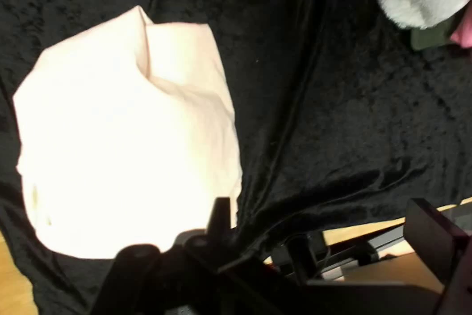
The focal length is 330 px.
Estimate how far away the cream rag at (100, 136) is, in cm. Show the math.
Physical size ≈ 20.8 cm
Opposite edges: (21, 148), (234, 116)
Size in pixels = √((234 − 21)² + (148 − 116)²) = 215 px
Distance = focal length × physical size ÷ size in pixels = 330 × 20.8 ÷ 215 = 31.9 cm
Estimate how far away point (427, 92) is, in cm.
37.7
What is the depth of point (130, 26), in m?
0.305
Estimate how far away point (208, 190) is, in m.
0.346
